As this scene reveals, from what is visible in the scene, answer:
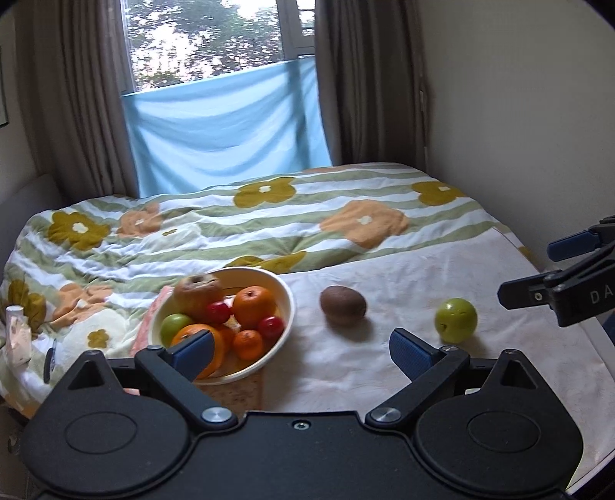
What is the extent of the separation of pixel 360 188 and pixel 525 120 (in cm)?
72.5

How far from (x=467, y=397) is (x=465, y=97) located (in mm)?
1335

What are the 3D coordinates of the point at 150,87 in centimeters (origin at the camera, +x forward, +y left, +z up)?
(120.2, 84.5, 100.3)

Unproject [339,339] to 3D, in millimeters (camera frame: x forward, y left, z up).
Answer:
(338, -46, -87)

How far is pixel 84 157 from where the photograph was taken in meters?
1.147

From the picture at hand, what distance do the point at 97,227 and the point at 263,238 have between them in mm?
825

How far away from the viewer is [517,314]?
31.6 centimetres

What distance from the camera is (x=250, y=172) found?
5.129 feet

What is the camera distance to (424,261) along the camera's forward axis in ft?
1.434

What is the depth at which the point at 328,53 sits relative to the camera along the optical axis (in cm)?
111.3

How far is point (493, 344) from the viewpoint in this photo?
0.290 metres

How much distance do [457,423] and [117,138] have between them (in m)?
1.717

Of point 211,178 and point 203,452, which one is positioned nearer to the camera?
point 203,452

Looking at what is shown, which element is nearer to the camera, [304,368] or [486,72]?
[304,368]

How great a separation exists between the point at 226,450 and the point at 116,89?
5.544 ft

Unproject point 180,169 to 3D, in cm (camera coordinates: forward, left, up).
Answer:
(148.6, 70.2, 56.5)

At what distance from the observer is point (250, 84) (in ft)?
4.253

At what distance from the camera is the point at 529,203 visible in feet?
2.538

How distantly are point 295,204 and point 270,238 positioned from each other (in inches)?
8.70

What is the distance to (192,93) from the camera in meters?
1.263

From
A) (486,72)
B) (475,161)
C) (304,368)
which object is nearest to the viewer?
(304,368)

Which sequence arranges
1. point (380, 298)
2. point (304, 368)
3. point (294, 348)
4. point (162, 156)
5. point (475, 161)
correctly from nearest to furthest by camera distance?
point (304, 368) → point (294, 348) → point (380, 298) → point (475, 161) → point (162, 156)

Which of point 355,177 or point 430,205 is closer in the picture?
point 430,205
